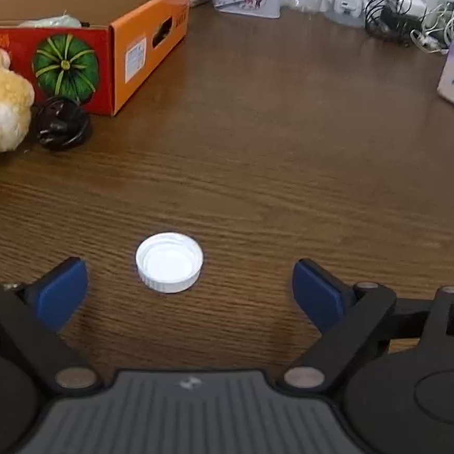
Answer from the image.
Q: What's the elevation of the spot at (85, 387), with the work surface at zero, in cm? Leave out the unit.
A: 8.5
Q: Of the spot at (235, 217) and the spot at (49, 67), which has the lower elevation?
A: spot at (235, 217)
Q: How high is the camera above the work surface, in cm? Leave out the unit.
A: 14.6
